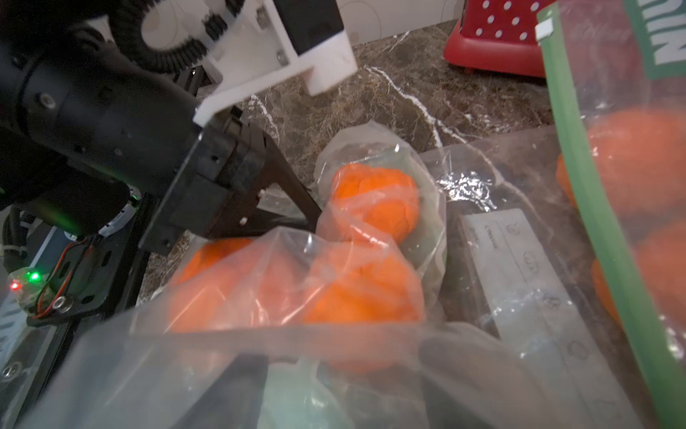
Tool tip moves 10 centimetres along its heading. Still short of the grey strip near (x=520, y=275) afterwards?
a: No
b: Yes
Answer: a
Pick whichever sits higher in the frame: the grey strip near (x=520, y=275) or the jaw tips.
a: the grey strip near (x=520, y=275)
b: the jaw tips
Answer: a
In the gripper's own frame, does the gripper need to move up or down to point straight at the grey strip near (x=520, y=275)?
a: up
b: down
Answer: b
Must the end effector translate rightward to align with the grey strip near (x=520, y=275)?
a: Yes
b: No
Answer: a
